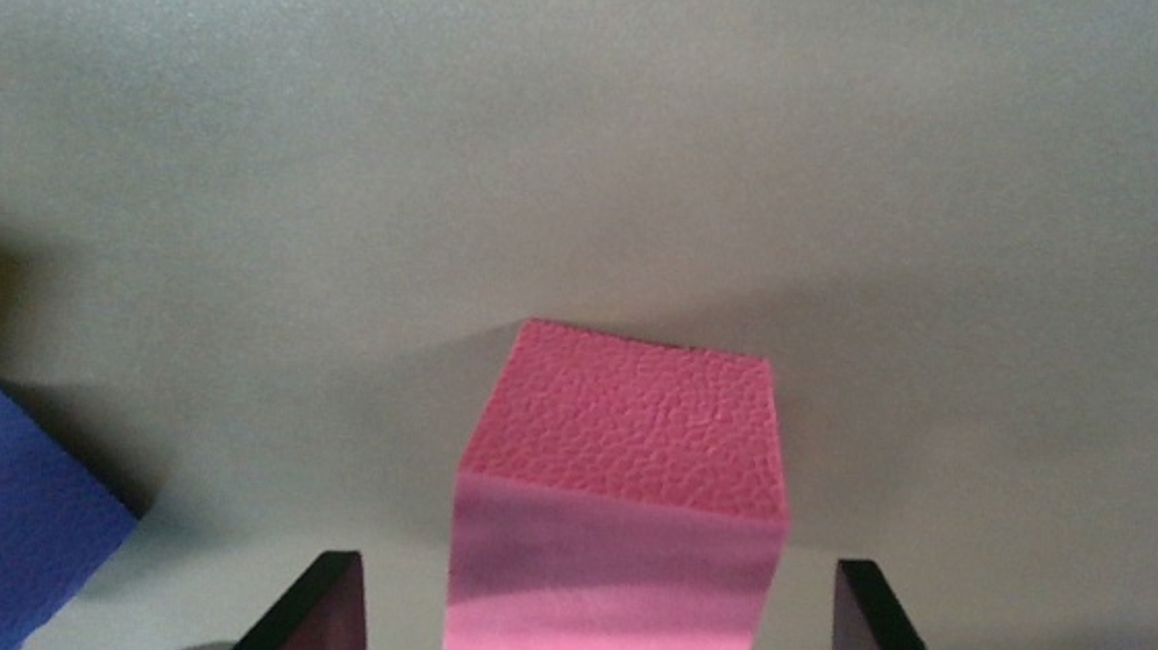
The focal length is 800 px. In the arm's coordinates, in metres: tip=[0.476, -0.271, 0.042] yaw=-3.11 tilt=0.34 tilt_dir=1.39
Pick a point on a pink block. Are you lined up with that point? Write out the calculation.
Pink block: at (620, 529)
Going straight down, the gripper lands at: (600, 600)
Error right in the image ≈ 0.006 m
Error up in the image ≈ 0.026 m
Image right, in the arm's axes = (cos(yaw), sin(yaw)) = (cos(-3.11), sin(-3.11)) = (-1.000, -0.032)
Image up, in the arm's axes = (-sin(yaw), cos(yaw)) = (0.032, -1.000)
Move = error right · image right + error up · image up = 0.006 · (-1.000, -0.032) + 0.026 · (0.032, -1.000) = (-0.005, -0.026) m
Target = tip + move = (0.476, -0.271) + (-0.005, -0.026) = (0.471, -0.297) m
Distance to move = √((-0.005)² + (-0.026)²) = 0.026 m
Lined up (within 0.02 m)? 0.026 ≥ 0.02, so no
